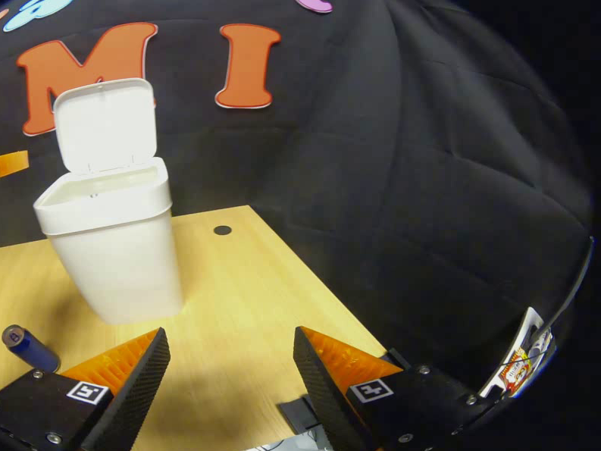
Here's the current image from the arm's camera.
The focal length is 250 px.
In the comparison between the spot at (231, 290) and the spot at (51, 355), the closer to the camera is the spot at (51, 355).
Relative to the camera, the spot at (253, 233) sits at a depth of 70.8 cm.
The depth at the spot at (337, 195) is 80.8 cm.
As for the spot at (191, 56) and the spot at (333, 111), the farther away is the spot at (333, 111).
From where the picture was taken, the spot at (294, 142) is about 74.1 cm away.
